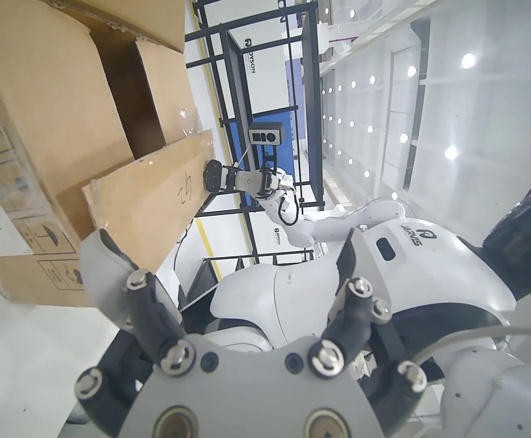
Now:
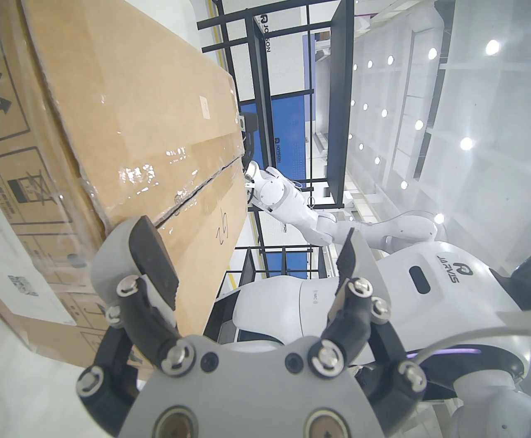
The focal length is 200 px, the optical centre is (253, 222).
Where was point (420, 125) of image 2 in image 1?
[405, 138]
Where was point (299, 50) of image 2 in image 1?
[284, 72]
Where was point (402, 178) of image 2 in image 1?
[392, 189]
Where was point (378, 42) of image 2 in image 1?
[360, 64]
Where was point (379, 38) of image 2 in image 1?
[361, 60]
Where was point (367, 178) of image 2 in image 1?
[358, 191]
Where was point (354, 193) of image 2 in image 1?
[347, 206]
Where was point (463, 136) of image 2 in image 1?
[447, 145]
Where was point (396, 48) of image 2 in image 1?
[377, 68]
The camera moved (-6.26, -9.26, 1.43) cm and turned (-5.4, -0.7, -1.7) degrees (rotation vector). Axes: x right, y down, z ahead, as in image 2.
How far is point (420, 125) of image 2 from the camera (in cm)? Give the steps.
In image 1: (405, 138)
Lens distortion: too large to triangulate
Depth ≈ 377.1 cm
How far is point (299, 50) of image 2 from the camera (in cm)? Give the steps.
In image 1: (284, 72)
Lens distortion: too large to triangulate
Depth ≈ 233.0 cm
